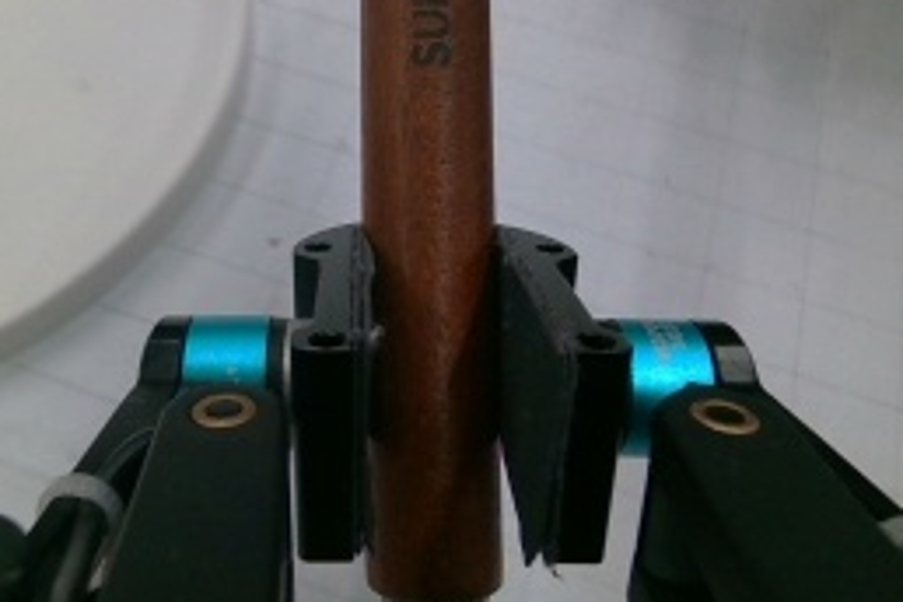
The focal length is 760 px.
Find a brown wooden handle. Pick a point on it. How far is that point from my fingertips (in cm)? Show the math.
Where the fingertips would meet: pixel (423, 297), depth: about 11.2 cm
Brown wooden handle: pixel (428, 50), depth: about 10.2 cm
Forward = object depth - fingertip depth = 10.2 - 11.2 = -1.0 cm
Right of the fingertips: about 0.0 cm
Down from the fingertips: about -3.4 cm
Total distance = sqrt(forward^2 + right^2 + down^2) = sqrt((-1.0)^2 + 0.0^2 + (-3.4)^2) = 3.5 cm
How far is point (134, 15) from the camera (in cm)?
19.5
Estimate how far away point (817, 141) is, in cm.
20.1
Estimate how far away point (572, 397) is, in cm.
7.5
